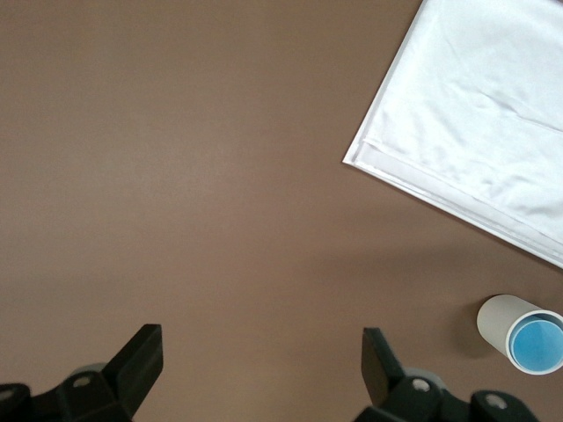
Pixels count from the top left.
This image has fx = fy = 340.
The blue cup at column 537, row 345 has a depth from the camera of 48 centimeters.
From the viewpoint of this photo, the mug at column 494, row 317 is 52 centimeters away.
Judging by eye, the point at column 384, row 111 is 53 centimeters from the camera.
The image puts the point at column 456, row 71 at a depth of 53 centimeters.
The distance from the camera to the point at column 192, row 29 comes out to 53 centimeters.
